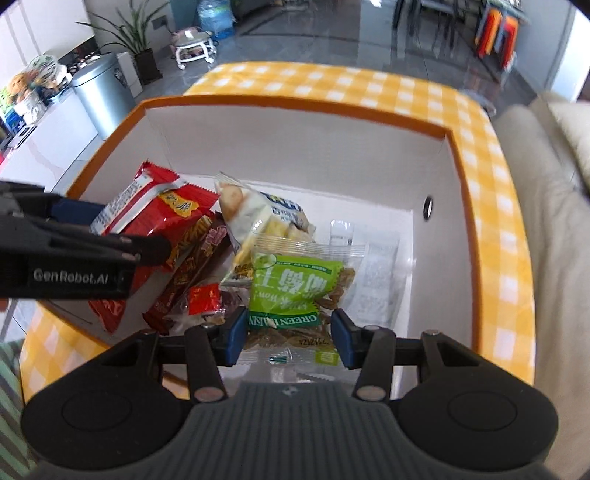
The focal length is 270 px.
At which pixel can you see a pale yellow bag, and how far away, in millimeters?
[266, 218], 190 millimeters

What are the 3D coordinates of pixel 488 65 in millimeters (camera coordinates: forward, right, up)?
(1530, 1727, 1598)

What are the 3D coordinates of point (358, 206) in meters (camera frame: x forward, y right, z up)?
(0.280, 0.071, 0.044)

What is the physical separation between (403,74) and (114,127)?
5.260 ft

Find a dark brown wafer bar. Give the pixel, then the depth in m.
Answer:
(195, 266), 0.236 m

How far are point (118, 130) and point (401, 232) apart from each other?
0.295 m

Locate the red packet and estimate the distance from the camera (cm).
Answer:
(159, 206), 17.1 cm

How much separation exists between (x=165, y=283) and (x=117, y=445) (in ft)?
0.691

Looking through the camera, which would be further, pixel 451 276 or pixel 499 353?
pixel 499 353

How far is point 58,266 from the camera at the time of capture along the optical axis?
76mm

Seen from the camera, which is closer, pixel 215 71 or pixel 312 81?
pixel 312 81

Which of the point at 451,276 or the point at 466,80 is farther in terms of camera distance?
the point at 466,80

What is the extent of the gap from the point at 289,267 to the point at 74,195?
19.0 cm

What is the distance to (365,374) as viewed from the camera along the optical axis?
6.6 cm

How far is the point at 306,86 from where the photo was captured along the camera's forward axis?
414 millimetres

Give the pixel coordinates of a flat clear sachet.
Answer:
(372, 273)

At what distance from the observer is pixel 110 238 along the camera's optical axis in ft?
0.374

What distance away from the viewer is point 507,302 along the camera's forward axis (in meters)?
0.219

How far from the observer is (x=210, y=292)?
194 millimetres

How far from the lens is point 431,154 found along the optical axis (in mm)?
203

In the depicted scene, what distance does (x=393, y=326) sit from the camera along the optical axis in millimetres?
214
